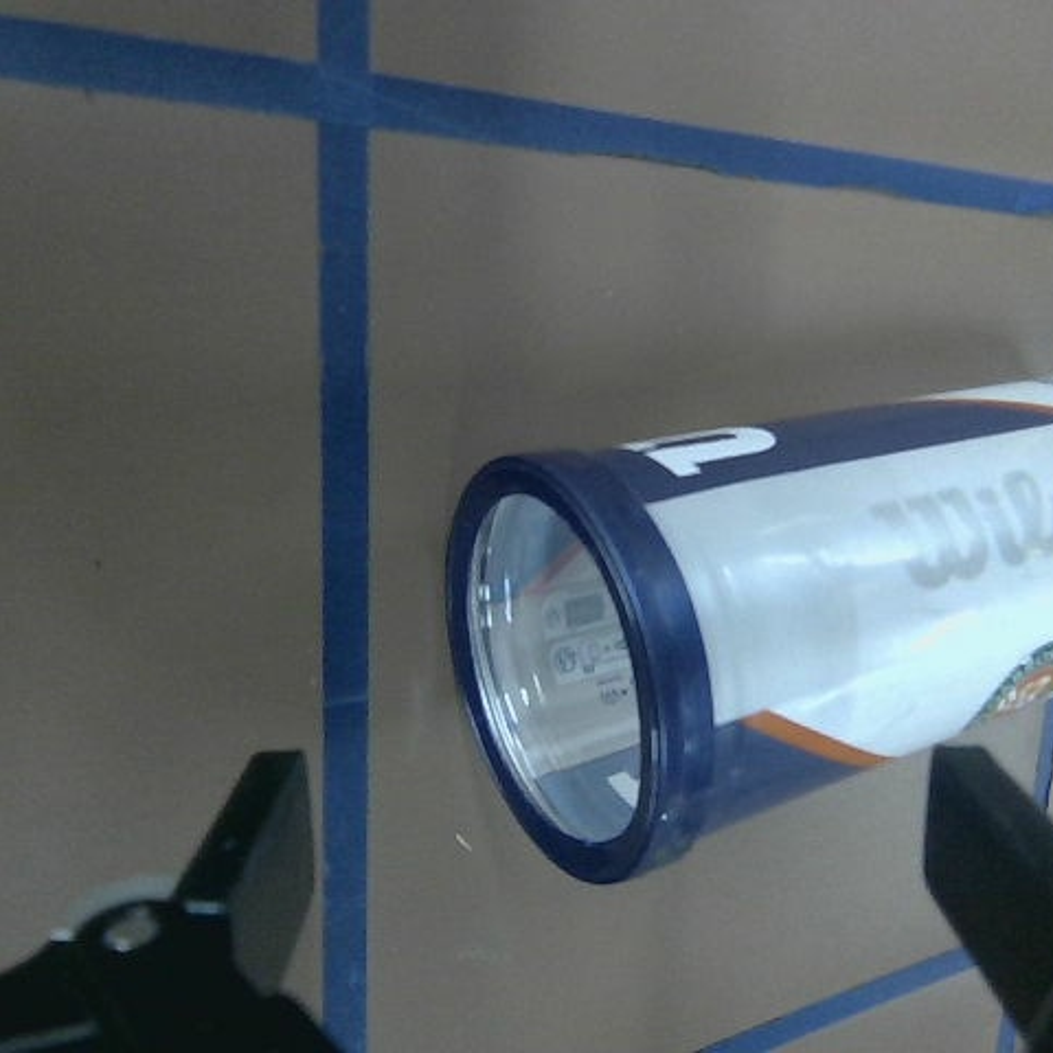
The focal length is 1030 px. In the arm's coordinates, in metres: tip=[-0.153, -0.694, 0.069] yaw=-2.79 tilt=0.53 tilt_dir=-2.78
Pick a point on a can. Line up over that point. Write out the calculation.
Can: pixel (711, 624)
Spot straight below the gripper: (446, 655)
Offset right in the image ~ 0.016 m
Offset up in the image ~ 0.022 m
Image right, in the arm's axes = (cos(yaw), sin(yaw)) = (cos(-2.79), sin(-2.79)) = (-0.939, -0.344)
Image up, in the arm's axes = (-sin(yaw), cos(yaw)) = (0.344, -0.939)
Move = offset right * image right + offset up * image up = 0.016 * (-0.939, -0.344) + 0.022 * (0.344, -0.939) = (-0.007, -0.026) m
New position = tip + move = (-0.153, -0.694) + (-0.007, -0.026) = (-0.160, -0.720) m
Distance to move = sqrt((-0.007)**2 + (-0.026)**2) = 0.027 m
Already lined up (within 0.02 m)? 0.027 >= 0.02, so no
